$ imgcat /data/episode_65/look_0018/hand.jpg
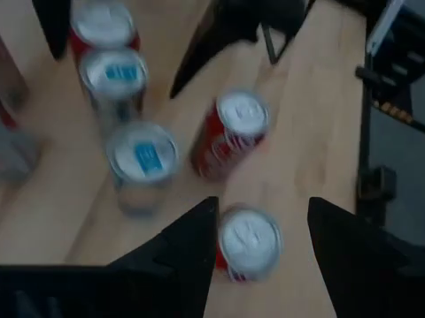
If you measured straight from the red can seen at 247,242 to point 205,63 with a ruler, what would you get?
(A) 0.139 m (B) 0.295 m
(A) 0.139 m
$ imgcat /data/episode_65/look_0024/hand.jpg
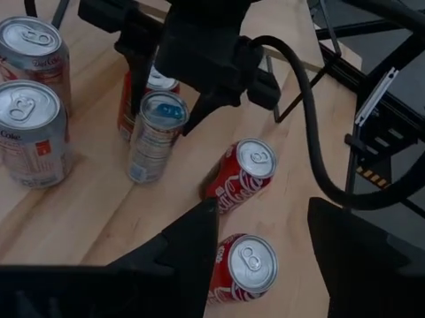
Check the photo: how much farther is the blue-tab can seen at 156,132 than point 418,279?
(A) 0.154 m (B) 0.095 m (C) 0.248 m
(C) 0.248 m
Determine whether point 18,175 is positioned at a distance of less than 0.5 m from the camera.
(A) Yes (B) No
(A) Yes
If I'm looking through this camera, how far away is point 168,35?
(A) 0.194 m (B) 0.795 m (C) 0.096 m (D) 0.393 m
(A) 0.194 m
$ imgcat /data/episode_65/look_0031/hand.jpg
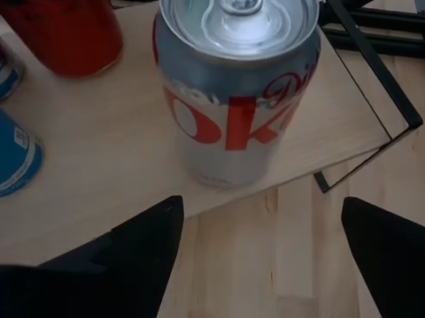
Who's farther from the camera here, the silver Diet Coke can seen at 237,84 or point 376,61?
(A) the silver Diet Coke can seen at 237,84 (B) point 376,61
(B) point 376,61
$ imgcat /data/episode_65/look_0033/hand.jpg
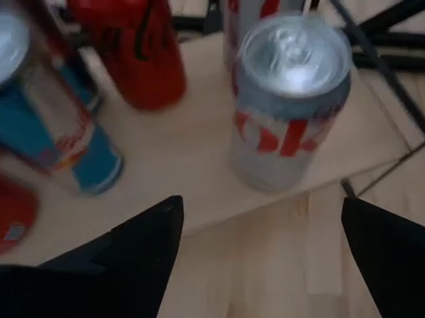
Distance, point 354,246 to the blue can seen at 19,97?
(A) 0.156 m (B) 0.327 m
(A) 0.156 m
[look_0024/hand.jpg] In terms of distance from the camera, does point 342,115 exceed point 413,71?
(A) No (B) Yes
(A) No
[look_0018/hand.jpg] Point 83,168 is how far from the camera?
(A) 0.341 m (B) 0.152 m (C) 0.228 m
(A) 0.341 m
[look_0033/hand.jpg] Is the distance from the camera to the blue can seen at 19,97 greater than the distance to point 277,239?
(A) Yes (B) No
(B) No
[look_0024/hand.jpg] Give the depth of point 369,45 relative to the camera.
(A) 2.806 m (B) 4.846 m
(A) 2.806 m
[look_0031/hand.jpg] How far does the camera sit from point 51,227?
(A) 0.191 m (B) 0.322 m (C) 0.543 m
(A) 0.191 m
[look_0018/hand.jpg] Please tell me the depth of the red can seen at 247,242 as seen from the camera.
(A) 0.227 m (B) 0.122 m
(A) 0.227 m
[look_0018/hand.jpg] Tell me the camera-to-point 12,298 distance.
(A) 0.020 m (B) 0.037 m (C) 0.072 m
(B) 0.037 m
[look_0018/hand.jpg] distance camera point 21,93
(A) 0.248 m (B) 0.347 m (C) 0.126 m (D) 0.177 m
(B) 0.347 m
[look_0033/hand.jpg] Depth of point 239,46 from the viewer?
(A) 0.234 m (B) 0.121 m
(A) 0.234 m
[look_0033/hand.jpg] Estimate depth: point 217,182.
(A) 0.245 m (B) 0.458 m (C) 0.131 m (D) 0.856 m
(A) 0.245 m
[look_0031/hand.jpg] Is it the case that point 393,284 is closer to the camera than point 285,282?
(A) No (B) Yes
(B) Yes
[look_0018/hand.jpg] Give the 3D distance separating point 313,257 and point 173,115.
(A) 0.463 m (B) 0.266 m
(B) 0.266 m
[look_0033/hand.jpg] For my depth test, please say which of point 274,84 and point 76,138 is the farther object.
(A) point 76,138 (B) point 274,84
(A) point 76,138
